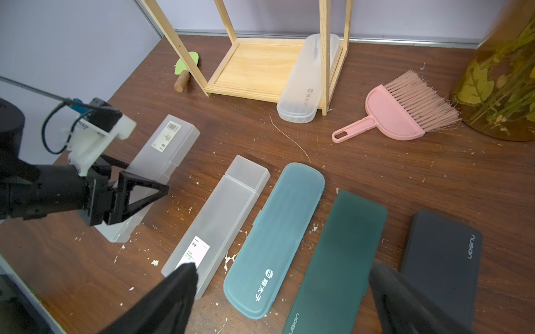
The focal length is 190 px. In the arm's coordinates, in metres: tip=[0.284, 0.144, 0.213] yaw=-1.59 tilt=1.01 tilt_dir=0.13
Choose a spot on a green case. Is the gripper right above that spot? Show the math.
Green case: pixel (333, 288)
Spot straight below the gripper: (307, 281)
Error right in the picture ≈ 0.031 m
Error up in the picture ≈ -0.006 m
Picture right, in the arm's axes = (cos(yaw), sin(yaw)) = (cos(-1.59), sin(-1.59)) = (-0.019, -1.000)
Picture up, in the arm's axes = (-sin(yaw), cos(yaw)) = (1.000, -0.019)
Move = error right · picture right + error up · picture up = 0.031 · (-0.019, -1.000) + (-0.006) · (1.000, -0.019) = (-0.007, -0.031) m
New position = tip + move = (0.284, 0.144) + (-0.007, -0.031) = (0.277, 0.113) m
Distance to move = √((-0.007)² + (-0.031)²) = 0.032 m
Lined up (within 0.02 m)? 0.032 ≥ 0.02, so no
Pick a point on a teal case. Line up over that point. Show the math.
Teal case: pixel (257, 273)
Spot straight below the gripper: (307, 281)
Error right in the picture ≈ -0.071 m
Error up in the picture ≈ 0.010 m
Picture right, in the arm's axes = (cos(yaw), sin(yaw)) = (cos(-1.59), sin(-1.59)) = (-0.019, -1.000)
Picture up, in the arm's axes = (-sin(yaw), cos(yaw)) = (1.000, -0.019)
Move = error right · picture right + error up · picture up = -0.071 · (-0.019, -1.000) + 0.010 · (1.000, -0.019) = (0.011, 0.071) m
New position = tip + move = (0.284, 0.144) + (0.011, 0.071) = (0.295, 0.215) m
Distance to move = √(0.011² + 0.071²) = 0.072 m
Lined up to begin with (within 0.02 m)? 0.072 ≥ 0.02, so no
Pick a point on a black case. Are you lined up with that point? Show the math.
Black case: pixel (439, 267)
Spot straight below the gripper: (307, 281)
Error right in the picture ≈ 0.155 m
Error up in the picture ≈ 0.014 m
Picture right, in the arm's axes = (cos(yaw), sin(yaw)) = (cos(-1.59), sin(-1.59)) = (-0.019, -1.000)
Picture up, in the arm's axes = (-sin(yaw), cos(yaw)) = (1.000, -0.019)
Move = error right · picture right + error up · picture up = 0.155 · (-0.019, -1.000) + 0.014 · (1.000, -0.019) = (0.011, -0.155) m
New position = tip + move = (0.284, 0.144) + (0.011, -0.155) = (0.295, -0.011) m
Distance to move = √(0.011² + (-0.155)²) = 0.155 m
Lined up (within 0.02 m)? 0.155 ≥ 0.02, so no
